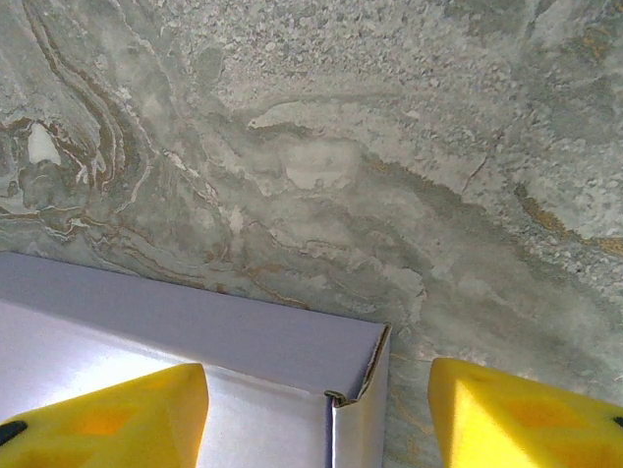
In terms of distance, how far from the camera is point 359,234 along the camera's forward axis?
0.117 metres

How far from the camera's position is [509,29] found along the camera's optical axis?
90 millimetres

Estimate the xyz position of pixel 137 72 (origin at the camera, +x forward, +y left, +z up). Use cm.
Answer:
(13.9, 6.3, 5.9)

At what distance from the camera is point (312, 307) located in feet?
0.425

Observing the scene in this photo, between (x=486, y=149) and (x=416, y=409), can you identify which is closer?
(x=486, y=149)

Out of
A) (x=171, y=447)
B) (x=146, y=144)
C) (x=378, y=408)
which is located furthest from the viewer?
(x=146, y=144)

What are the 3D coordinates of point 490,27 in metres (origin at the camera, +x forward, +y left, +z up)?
(0.092, -0.043, 0.050)

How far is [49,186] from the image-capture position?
0.567 ft

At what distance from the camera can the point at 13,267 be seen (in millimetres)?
179

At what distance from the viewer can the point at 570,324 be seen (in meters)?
0.099

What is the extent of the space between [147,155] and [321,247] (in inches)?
3.02

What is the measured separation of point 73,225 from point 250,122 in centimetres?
10.5

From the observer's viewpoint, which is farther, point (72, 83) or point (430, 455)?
point (72, 83)

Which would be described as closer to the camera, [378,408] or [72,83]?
[378,408]

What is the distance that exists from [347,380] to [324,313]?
0.031 meters

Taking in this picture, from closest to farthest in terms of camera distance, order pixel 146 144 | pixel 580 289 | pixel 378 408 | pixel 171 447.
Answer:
1. pixel 171 447
2. pixel 580 289
3. pixel 378 408
4. pixel 146 144

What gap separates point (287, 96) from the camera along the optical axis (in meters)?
0.117

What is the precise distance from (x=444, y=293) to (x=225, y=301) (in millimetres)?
76

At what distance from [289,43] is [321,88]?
1.7cm

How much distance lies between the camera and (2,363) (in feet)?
0.553

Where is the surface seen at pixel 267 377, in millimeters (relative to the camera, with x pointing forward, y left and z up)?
(104, 12, -39)

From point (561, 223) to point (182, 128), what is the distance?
0.396ft

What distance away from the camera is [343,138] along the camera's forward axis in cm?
11.3
